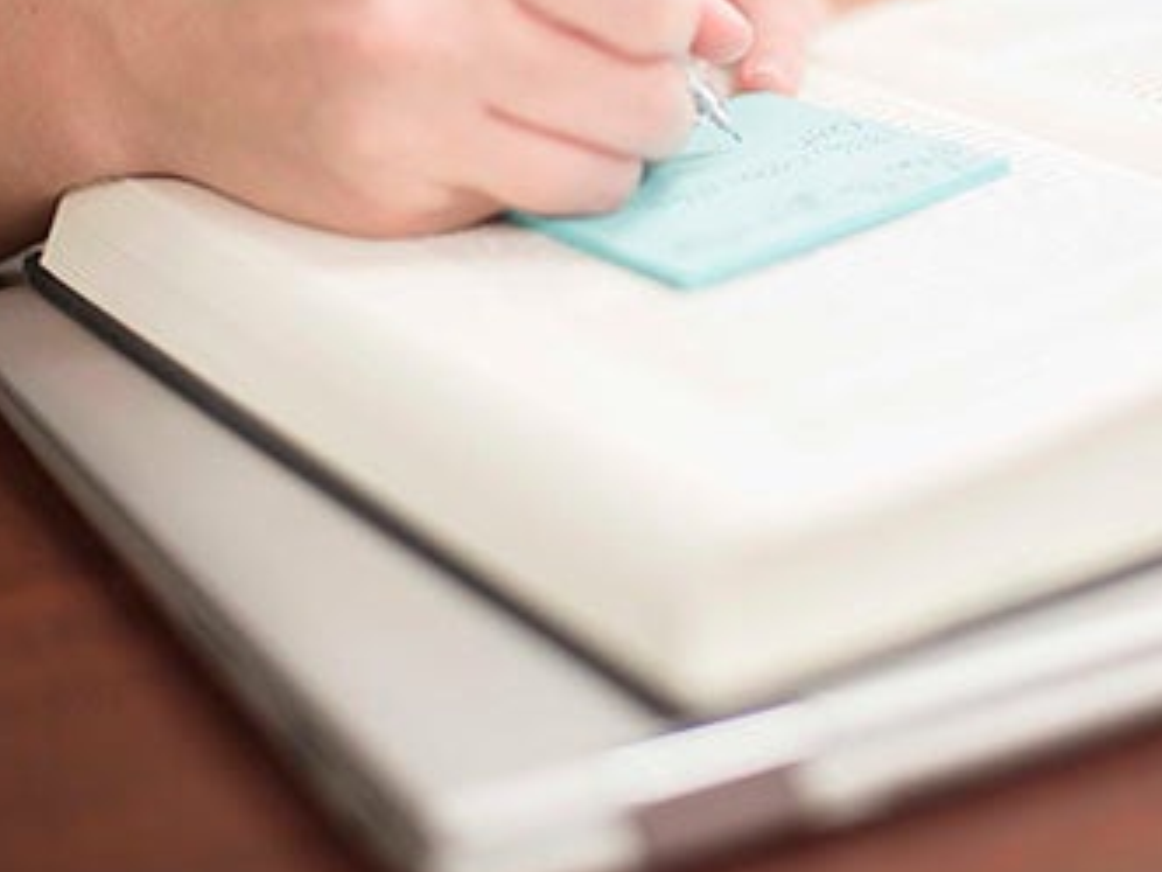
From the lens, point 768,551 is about 0.481 m away.
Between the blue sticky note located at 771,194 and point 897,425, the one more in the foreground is point 897,425.
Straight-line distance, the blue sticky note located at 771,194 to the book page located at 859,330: 0.067 m.
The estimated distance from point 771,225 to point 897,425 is 0.085 m.
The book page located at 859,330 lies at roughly 0.539 m from the camera.
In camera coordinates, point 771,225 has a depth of 0.582 m.
